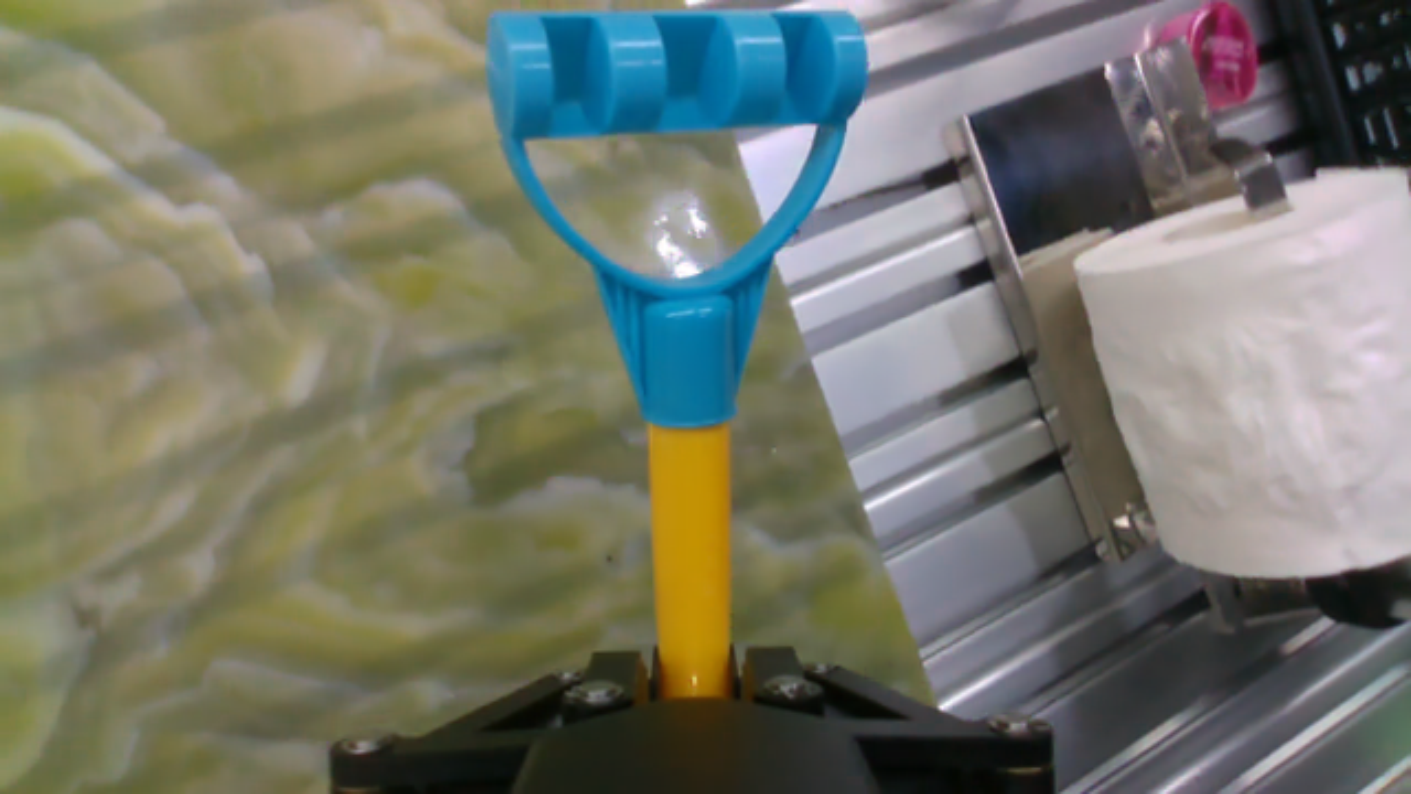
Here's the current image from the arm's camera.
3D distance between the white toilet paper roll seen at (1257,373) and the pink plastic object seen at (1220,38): 6.9in.
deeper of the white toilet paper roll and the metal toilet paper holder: The metal toilet paper holder.
